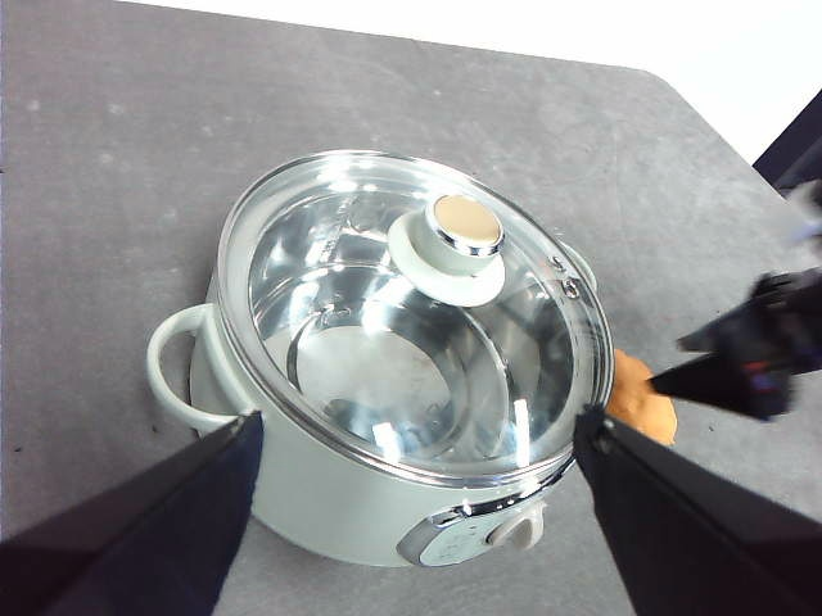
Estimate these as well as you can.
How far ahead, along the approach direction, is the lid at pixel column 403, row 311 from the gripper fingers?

About 0.30 m.

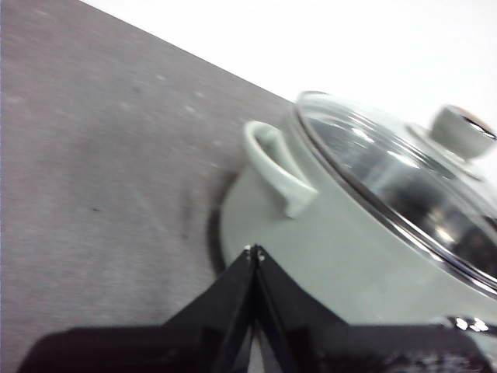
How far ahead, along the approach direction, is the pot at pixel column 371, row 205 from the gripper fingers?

About 0.06 m.

